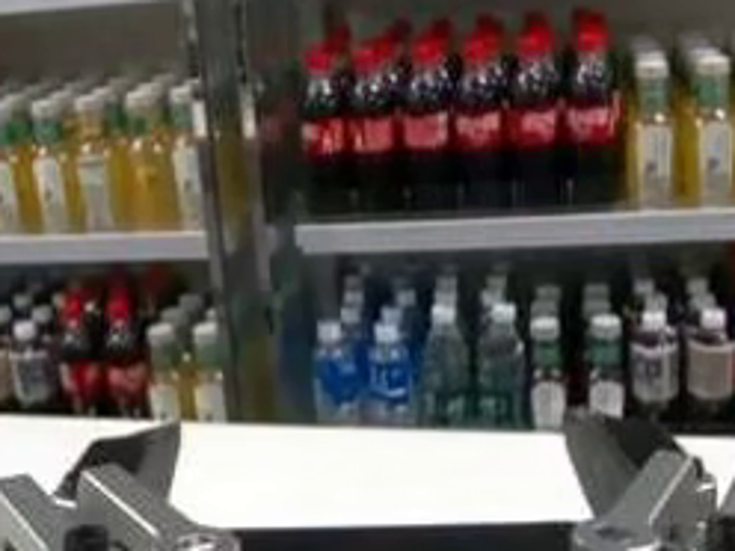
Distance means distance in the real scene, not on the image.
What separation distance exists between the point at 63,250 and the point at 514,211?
0.63 metres

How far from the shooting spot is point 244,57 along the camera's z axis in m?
1.20

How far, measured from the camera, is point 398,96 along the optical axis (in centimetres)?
129.3

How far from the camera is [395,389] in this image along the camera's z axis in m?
1.36

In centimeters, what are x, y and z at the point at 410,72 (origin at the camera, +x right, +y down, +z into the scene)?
(5.7, -26.9, 129.2)

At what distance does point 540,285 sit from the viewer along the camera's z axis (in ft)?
4.80

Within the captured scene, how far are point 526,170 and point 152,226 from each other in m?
0.53

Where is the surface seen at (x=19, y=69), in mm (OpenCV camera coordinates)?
(-590, -349, 1636)

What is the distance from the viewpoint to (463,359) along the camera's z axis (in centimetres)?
134.8

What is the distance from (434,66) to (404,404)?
18.22 inches

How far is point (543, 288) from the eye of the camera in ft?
4.69

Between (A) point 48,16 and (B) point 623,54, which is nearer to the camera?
(B) point 623,54

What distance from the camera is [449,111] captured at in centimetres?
128.2

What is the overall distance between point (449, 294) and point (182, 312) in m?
0.40

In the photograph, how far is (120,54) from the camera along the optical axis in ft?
5.25

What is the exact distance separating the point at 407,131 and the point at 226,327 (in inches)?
13.70

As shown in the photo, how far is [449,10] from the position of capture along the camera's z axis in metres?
1.50

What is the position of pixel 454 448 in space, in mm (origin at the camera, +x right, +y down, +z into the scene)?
(51, 100, 576)

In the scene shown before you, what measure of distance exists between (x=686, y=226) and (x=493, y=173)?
251 millimetres

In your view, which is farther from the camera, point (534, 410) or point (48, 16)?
point (48, 16)
